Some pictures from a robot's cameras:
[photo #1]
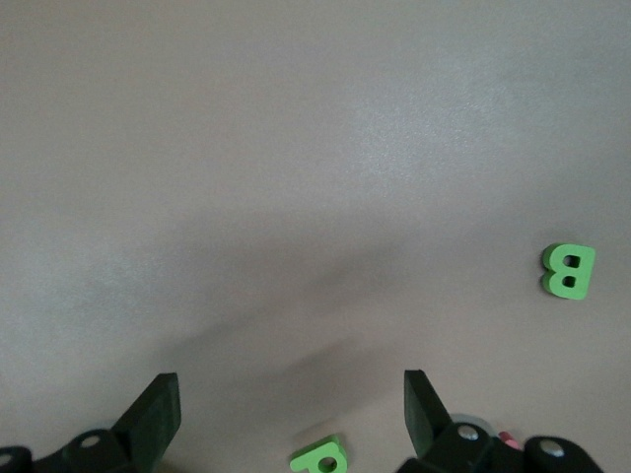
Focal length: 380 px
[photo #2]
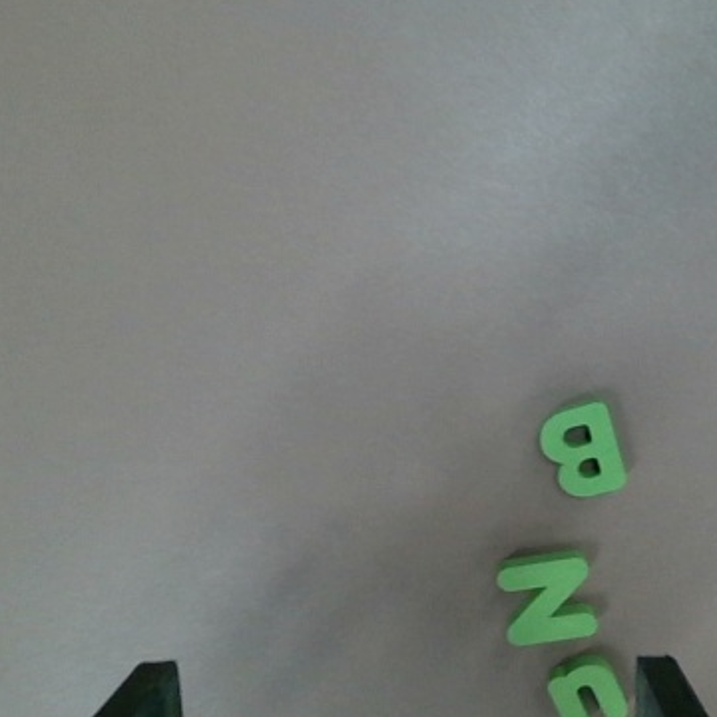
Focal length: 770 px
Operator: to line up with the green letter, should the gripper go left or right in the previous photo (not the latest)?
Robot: right
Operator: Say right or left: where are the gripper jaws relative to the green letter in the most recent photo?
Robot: left
